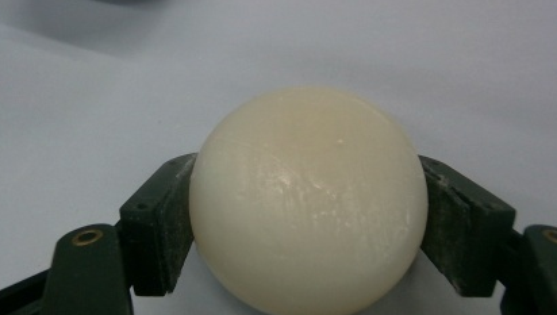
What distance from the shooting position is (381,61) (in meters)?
0.131

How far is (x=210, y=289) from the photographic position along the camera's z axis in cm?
10.2

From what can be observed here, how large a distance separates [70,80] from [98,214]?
0.080 m

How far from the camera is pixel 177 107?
135 mm

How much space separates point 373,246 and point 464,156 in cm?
6.7

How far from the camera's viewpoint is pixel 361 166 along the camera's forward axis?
74 mm

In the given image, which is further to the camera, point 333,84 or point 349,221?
point 333,84

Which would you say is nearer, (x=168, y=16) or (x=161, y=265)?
(x=161, y=265)

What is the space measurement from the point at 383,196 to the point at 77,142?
0.134m

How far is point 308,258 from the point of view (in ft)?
0.216

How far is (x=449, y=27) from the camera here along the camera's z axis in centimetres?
13.5

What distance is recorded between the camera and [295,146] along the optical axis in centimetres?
7.6

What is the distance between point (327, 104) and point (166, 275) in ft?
0.198

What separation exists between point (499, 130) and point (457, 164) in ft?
0.074

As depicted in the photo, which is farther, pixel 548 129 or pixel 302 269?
pixel 548 129

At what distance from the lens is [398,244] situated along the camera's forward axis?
0.223 ft

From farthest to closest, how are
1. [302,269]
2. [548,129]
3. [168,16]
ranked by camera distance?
[168,16] → [548,129] → [302,269]

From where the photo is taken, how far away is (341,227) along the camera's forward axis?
68mm

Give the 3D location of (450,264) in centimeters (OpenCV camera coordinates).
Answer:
(4.2, 2.6, 7.2)

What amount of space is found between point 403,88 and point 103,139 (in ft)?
0.442

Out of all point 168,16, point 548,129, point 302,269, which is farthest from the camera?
point 168,16

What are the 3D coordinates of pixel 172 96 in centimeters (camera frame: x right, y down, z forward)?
(-5.0, -2.9, 13.8)

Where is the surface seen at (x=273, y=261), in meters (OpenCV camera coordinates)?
(-0.001, 0.024, 0.067)
